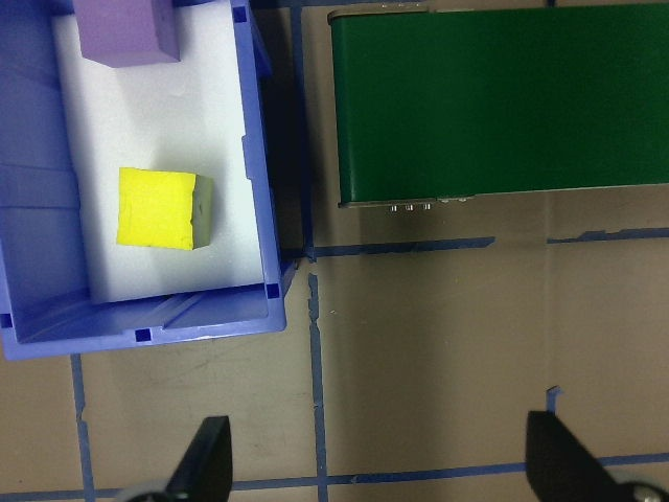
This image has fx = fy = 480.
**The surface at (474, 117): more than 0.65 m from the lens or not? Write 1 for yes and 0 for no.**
0

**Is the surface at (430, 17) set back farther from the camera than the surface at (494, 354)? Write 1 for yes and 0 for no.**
0

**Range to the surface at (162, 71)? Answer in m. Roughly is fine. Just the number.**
0.43

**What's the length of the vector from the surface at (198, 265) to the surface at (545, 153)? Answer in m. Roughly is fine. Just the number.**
0.32

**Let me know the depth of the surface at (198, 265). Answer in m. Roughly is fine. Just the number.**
0.44

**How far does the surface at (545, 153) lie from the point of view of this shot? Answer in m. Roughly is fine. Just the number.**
0.40

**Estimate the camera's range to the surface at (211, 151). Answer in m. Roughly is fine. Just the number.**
0.43

